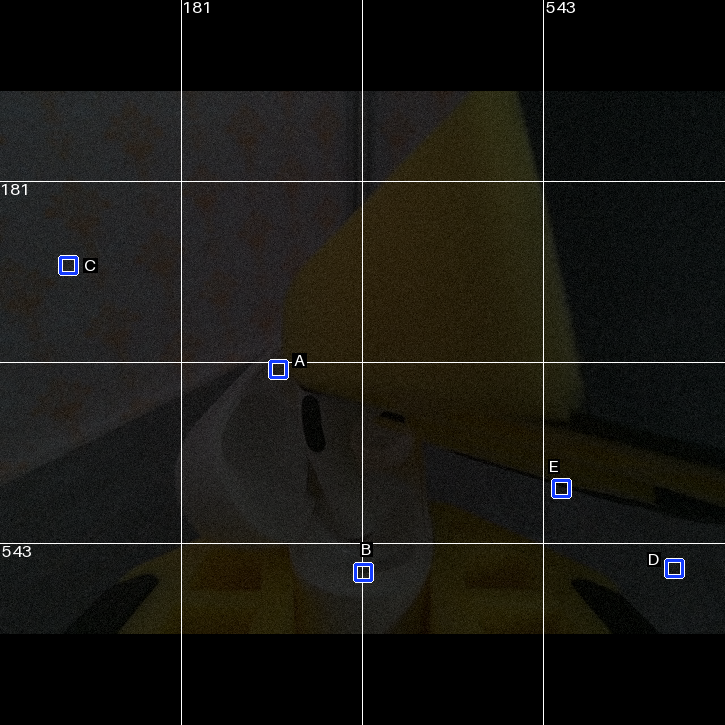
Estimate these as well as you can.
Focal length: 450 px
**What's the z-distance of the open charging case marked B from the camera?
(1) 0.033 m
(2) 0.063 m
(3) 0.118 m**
(2) 0.063 m

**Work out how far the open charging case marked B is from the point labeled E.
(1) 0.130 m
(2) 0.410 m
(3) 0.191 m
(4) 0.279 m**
(2) 0.410 m

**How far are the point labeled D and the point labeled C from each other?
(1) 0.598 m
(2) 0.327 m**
(1) 0.598 m

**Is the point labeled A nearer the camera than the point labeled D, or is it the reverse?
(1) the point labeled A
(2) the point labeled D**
(1) the point labeled A

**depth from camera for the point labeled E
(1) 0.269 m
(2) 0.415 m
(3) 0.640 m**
(2) 0.415 m

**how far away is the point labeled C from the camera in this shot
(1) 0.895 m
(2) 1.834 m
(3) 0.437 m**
(3) 0.437 m

